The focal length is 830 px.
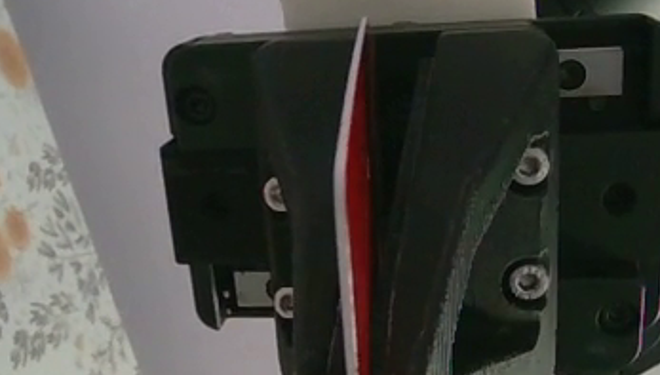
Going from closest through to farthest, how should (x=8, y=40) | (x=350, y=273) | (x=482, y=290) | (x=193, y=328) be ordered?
1. (x=350, y=273)
2. (x=482, y=290)
3. (x=8, y=40)
4. (x=193, y=328)

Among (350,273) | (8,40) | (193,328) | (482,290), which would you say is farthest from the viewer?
(193,328)

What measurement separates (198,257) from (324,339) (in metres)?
0.088

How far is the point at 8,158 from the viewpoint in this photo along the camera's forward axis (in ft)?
1.922

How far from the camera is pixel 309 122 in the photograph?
124 mm

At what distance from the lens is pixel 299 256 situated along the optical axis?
102mm

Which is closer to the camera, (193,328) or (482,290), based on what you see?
(482,290)

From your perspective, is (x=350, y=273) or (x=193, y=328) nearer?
(x=350, y=273)

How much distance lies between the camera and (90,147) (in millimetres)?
722

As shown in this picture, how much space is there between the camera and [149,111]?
0.715 meters

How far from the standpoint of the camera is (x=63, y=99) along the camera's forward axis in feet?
2.350

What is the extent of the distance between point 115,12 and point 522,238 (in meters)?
0.621

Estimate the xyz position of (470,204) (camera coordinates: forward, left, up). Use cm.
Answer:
(10.7, -1.8, -0.2)

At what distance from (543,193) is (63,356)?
506mm

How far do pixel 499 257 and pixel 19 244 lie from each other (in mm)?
488

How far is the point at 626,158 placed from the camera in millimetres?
155

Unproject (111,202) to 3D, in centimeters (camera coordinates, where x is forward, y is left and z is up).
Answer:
(72.7, 19.1, -1.4)

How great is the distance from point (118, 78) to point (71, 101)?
4.6 cm

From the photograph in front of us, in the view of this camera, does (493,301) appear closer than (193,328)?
Yes

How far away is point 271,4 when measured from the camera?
2.273 ft

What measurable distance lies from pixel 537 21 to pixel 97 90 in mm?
604

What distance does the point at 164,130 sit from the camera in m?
0.717

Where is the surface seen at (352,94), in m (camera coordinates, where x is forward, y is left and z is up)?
(0.114, -0.003, 0.013)
